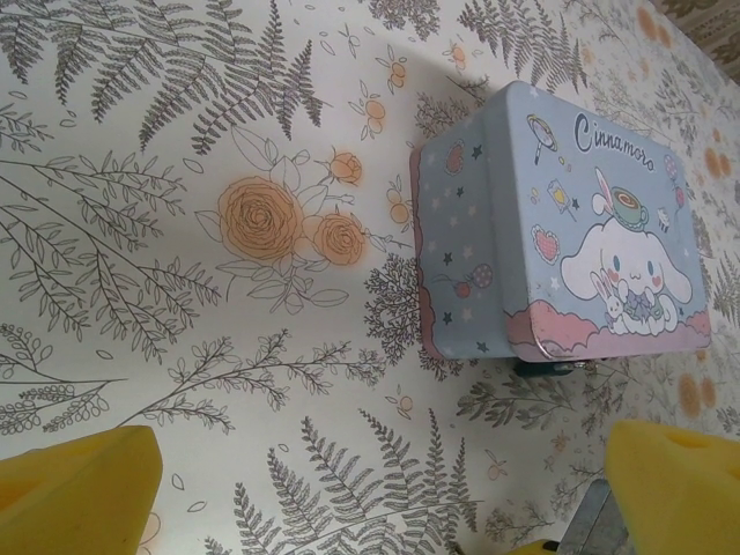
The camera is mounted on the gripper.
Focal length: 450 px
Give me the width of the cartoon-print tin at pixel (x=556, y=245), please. I'd estimate 127 millimeters.
